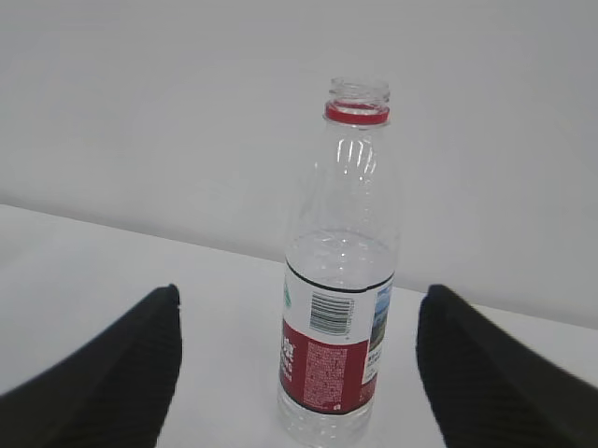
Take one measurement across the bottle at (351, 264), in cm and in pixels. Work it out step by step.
Real size ~ 5.8 cm
Edges: (286, 258), (393, 268)
Size in the image = sqrt((393 - 286)**2 + (268 - 258)**2) = 107 px
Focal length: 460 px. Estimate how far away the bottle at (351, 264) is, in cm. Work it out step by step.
Depth = focal length * real size / size in the image = 460 * 5.8 / 107 = 24.9 cm
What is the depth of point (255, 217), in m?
0.50
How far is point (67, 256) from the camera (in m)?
0.48
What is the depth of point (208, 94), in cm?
45.1
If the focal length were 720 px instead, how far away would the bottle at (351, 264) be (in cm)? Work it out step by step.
Depth = focal length * real size / size in the image = 720 * 5.8 / 107 = 39.0 cm
